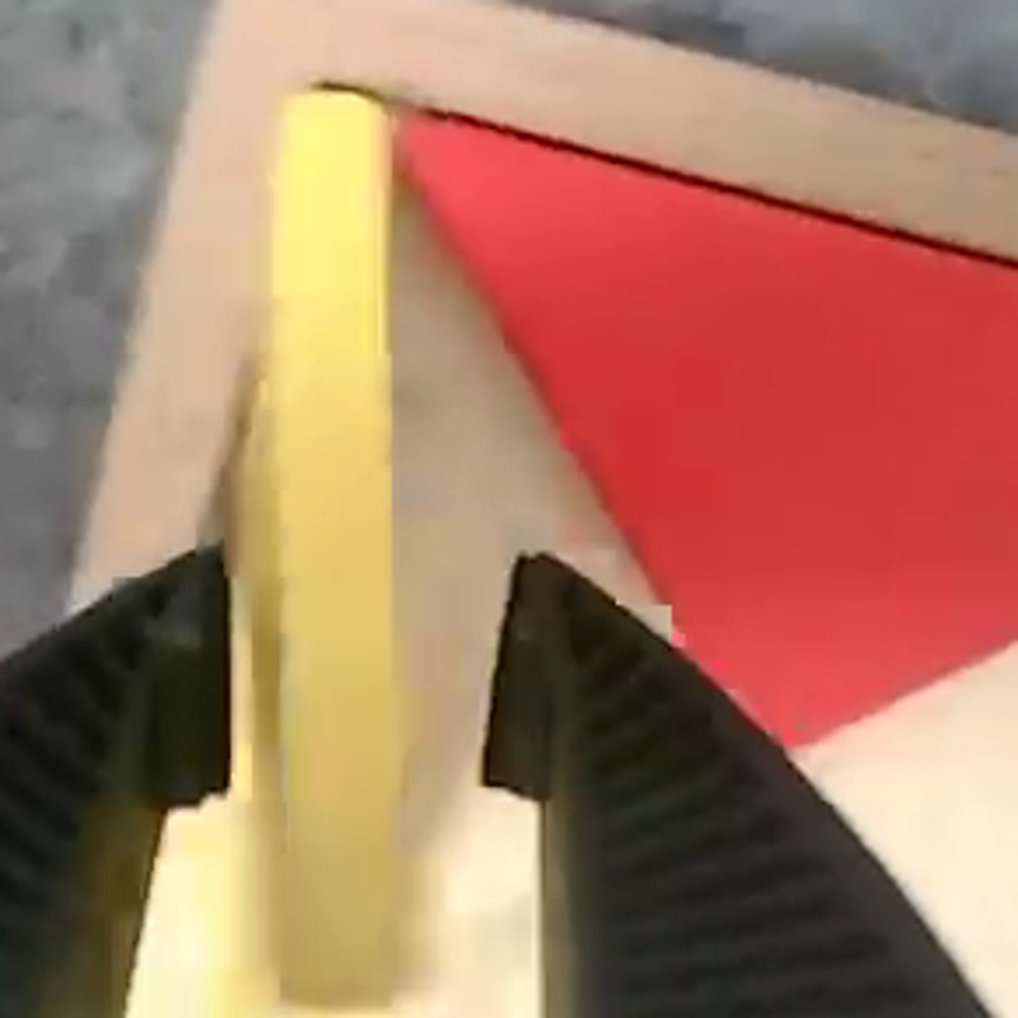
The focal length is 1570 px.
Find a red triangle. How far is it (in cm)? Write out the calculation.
Position in the image: (876, 449)
Opposite edges: (805, 741), (936, 247)
Size in pixels = sqrt((936 - 805)^2 + (741 - 247)^2) = 511 px
Actual size ≈ 4.5 cm
Distance from the camera = focal length * actual size / size in pixels = 1570 * 4.5 / 511 = 13.8 cm
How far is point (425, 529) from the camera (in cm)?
14.3
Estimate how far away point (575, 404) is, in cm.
13.4
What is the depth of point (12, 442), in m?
0.149
